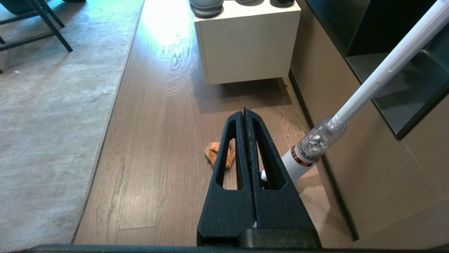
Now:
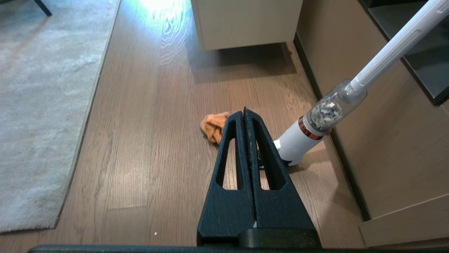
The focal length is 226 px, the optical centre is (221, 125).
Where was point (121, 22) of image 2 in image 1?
[134, 57]
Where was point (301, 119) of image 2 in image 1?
[293, 148]
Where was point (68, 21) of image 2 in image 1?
[87, 56]
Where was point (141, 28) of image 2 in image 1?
[152, 62]
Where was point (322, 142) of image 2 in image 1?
[315, 167]
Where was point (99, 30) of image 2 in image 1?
[114, 64]
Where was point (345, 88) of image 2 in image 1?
[327, 124]
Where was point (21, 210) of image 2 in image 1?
[41, 229]
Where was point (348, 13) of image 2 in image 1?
[331, 57]
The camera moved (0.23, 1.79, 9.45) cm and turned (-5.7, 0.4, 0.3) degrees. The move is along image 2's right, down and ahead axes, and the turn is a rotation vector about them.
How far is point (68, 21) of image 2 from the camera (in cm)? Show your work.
Same point in image 1: (87, 56)
Lens distortion: small
With the camera's turn undone = (87, 56) rotated by (5.7, -0.4, -0.3) degrees = (79, 31)
Disparity in x = 79 - 68 = 11 px
Pixels from centre = 79 - 221 = -142 px
Depth = (focal length * move right - pixels from centre * move ahead) / disparity = (226 * 0.23 - (-142) * 9.45) / 11 = (51.98 - (-1341.9)) / 11 = 1393.88 / 11 = 126.7 cm
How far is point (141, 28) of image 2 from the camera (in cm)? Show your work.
Same point in image 1: (152, 62)
Lens distortion: small
With the camera's turn undone = (152, 62) rotated by (5.7, -0.4, -0.3) degrees = (148, 37)
Disparity in y = 37 - 28 = 9 px, too small to triangulate
Depth ~ 119.4 cm
